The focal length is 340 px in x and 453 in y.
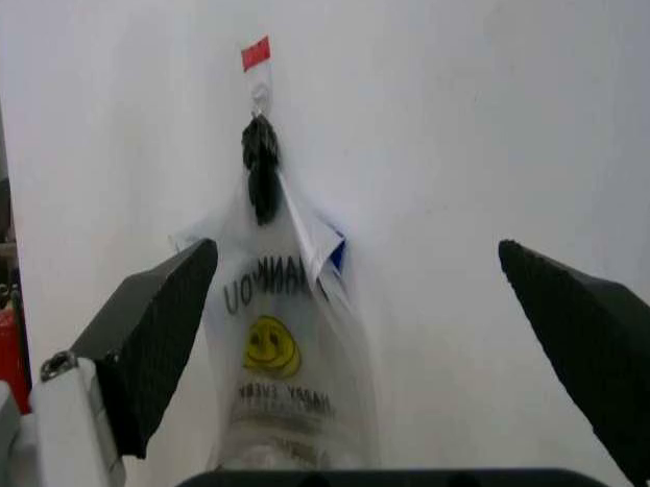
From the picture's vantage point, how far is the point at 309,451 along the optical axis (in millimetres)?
470

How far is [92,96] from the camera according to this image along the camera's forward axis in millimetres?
674

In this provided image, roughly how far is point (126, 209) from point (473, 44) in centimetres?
62.1

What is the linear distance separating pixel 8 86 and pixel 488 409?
3.757ft

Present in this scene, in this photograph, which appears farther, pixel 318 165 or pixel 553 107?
pixel 318 165

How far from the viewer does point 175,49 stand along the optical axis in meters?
0.57

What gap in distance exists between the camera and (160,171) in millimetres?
600

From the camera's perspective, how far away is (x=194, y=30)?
548mm

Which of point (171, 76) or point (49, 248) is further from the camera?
point (49, 248)

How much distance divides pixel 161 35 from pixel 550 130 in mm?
595

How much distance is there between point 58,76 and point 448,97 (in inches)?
31.77

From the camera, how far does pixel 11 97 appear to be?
81.9 cm

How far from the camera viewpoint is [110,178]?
2.175 ft

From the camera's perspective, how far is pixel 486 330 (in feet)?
1.25

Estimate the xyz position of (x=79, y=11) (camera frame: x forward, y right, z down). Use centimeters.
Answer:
(67.6, -49.9, -35.3)

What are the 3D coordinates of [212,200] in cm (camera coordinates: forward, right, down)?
(55.0, -18.4, -5.3)

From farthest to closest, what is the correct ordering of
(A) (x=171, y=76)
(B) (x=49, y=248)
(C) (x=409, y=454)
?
(B) (x=49, y=248) → (A) (x=171, y=76) → (C) (x=409, y=454)

